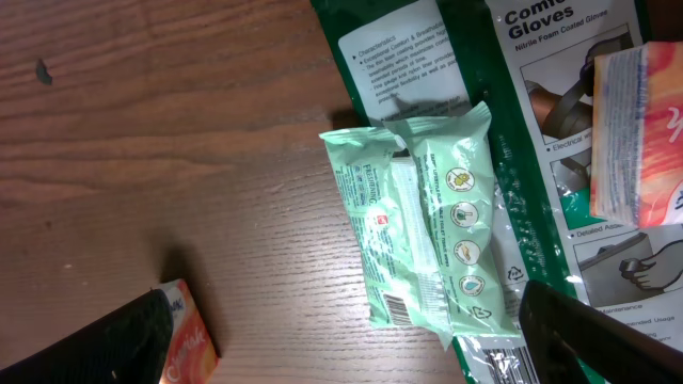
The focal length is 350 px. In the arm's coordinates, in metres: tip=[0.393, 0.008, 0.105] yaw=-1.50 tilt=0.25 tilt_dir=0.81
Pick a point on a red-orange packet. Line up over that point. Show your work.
Red-orange packet: pixel (637, 136)
Spot straight below the gripper: (368, 217)
Offset right in the picture ≈ 0.108 m
Offset up in the picture ≈ 0.044 m
Picture right, in the arm's axes = (cos(yaw), sin(yaw)) = (cos(-1.50), sin(-1.50)) = (0.071, -0.997)
Picture up, in the arm's axes = (-sin(yaw), cos(yaw)) = (0.997, 0.071)
Move = offset right × picture right + offset up × picture up = 0.108 × (0.071, -0.997) + 0.044 × (0.997, 0.071) = (0.052, -0.105) m
Target = tip + move = (0.393, 0.008) + (0.052, -0.105) = (0.445, -0.097) m
Distance to move = √(0.052² + (-0.105)²) = 0.117 m
Lined up already (within 0.02 m)? 0.117 ≥ 0.02, so no
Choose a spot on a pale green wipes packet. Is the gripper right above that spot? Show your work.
Pale green wipes packet: pixel (424, 226)
Spot straight below the gripper: (368, 217)
Offset right in the picture ≈ 0.028 m
Offset up in the picture ≈ -0.002 m
Picture right, in the arm's axes = (cos(yaw), sin(yaw)) = (cos(-1.50), sin(-1.50)) = (0.071, -0.997)
Picture up, in the arm's axes = (-sin(yaw), cos(yaw)) = (0.997, 0.071)
Move = offset right × picture right + offset up × picture up = 0.028 × (0.071, -0.997) + (-0.002) × (0.997, 0.071) = (0.000, -0.028) m
Target = tip + move = (0.393, 0.008) + (0.000, -0.028) = (0.393, -0.020) m
Distance to move = √(0.000² + (-0.028)²) = 0.028 m
Lined up (within 0.02 m)? 0.028 ≥ 0.02, so no
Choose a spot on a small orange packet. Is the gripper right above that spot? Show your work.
Small orange packet: pixel (184, 344)
Spot straight below the gripper: (368, 217)
Offset right in the picture ≈ -0.120 m
Offset up in the picture ≈ -0.097 m
Picture right, in the arm's axes = (cos(yaw), sin(yaw)) = (cos(-1.50), sin(-1.50)) = (0.071, -0.997)
Picture up, in the arm's axes = (-sin(yaw), cos(yaw)) = (0.997, 0.071)
Move = offset right × picture right + offset up × picture up = -0.120 × (0.071, -0.997) + (-0.097) × (0.997, 0.071) = (-0.105, 0.113) m
Target = tip + move = (0.393, 0.008) + (-0.105, 0.113) = (0.288, 0.121) m
Distance to move = √((-0.105)² + 0.113²) = 0.154 m
Lined up (within 0.02 m)? 0.154 ≥ 0.02, so no
